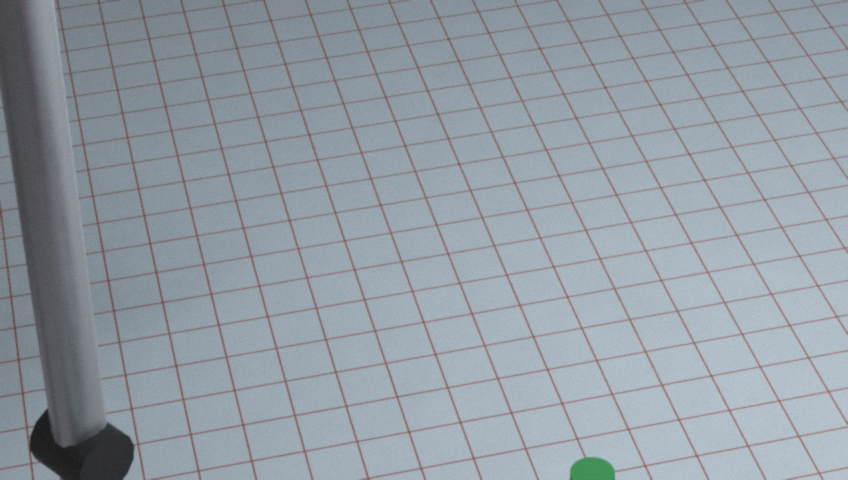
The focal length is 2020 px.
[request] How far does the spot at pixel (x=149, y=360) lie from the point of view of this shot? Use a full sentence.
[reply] The spot at pixel (x=149, y=360) appears at a camera distance of 1.72 metres.
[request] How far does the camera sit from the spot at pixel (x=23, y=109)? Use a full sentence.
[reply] From the viewpoint of this photo, the spot at pixel (x=23, y=109) is 1.30 metres away.
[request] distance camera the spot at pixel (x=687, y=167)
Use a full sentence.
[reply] The spot at pixel (x=687, y=167) appears at a camera distance of 1.91 metres.
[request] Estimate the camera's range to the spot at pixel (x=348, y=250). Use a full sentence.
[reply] In this image, the depth of the spot at pixel (x=348, y=250) is roughly 1.83 metres.
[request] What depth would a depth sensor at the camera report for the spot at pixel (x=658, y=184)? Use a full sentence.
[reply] The range from the camera to the spot at pixel (x=658, y=184) is 1.89 metres.
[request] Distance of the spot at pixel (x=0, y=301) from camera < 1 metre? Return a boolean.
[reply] False
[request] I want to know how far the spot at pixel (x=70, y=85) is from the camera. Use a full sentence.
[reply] The spot at pixel (x=70, y=85) has a depth from the camera of 2.05 metres.
